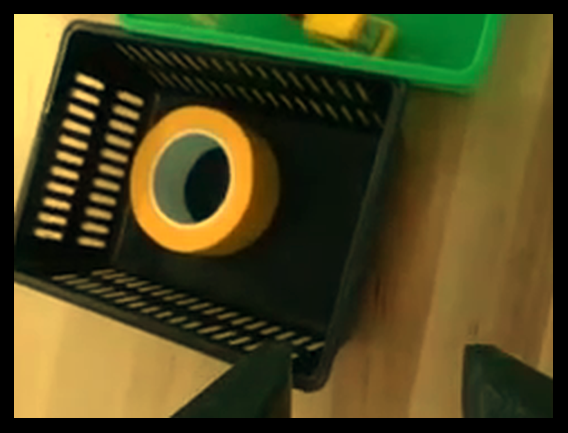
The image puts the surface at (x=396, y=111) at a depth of 24 centimeters.
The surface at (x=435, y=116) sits 30 centimeters from the camera.
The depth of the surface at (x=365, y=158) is 30 centimeters.
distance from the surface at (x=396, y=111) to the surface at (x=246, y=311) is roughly 12 centimeters
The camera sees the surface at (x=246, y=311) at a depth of 31 centimeters.
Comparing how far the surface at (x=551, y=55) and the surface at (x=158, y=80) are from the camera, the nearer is the surface at (x=551, y=55).
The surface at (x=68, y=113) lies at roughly 32 centimeters from the camera.
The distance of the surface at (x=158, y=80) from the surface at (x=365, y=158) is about 10 centimeters.
